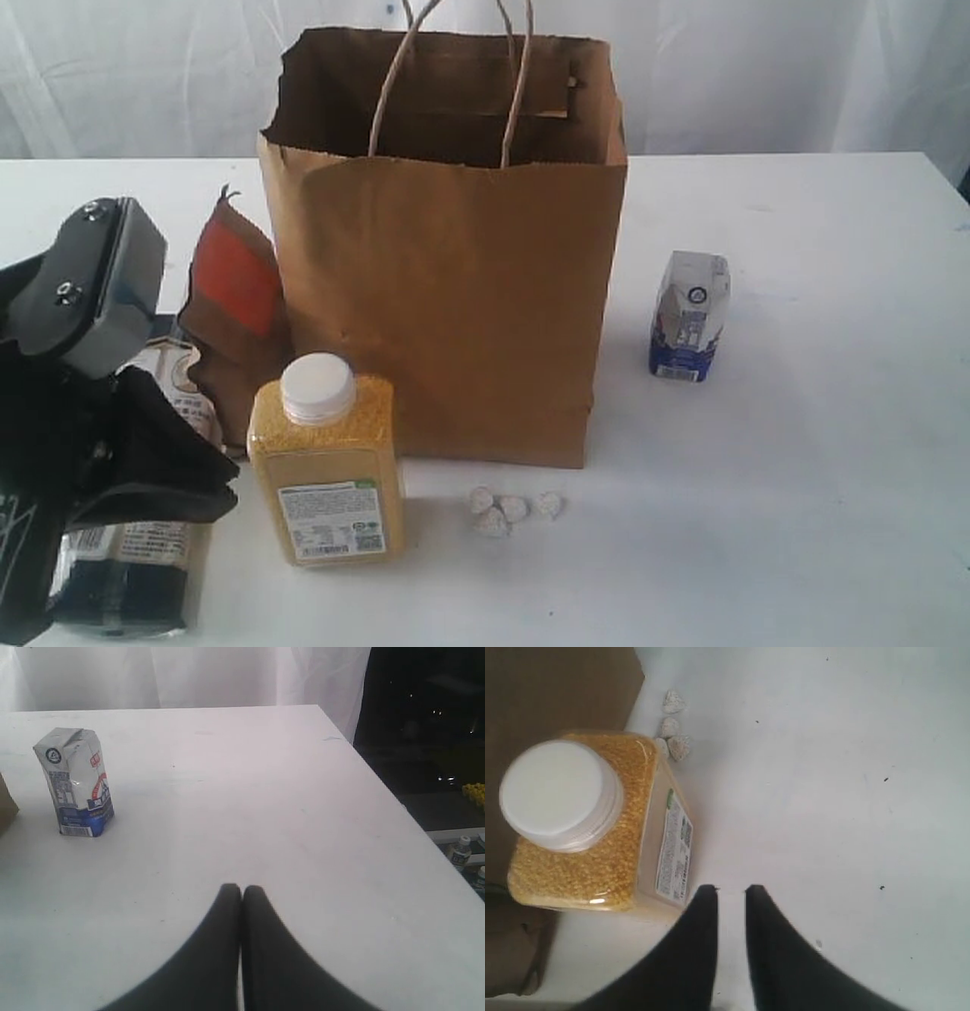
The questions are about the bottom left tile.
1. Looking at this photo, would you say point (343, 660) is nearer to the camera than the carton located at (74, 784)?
no
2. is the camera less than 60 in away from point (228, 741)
yes
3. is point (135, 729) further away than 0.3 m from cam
yes
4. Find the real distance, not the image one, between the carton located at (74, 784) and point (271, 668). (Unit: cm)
53.5 cm
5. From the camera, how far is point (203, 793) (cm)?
46.6 cm
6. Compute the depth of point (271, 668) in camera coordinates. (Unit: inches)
30.3 in
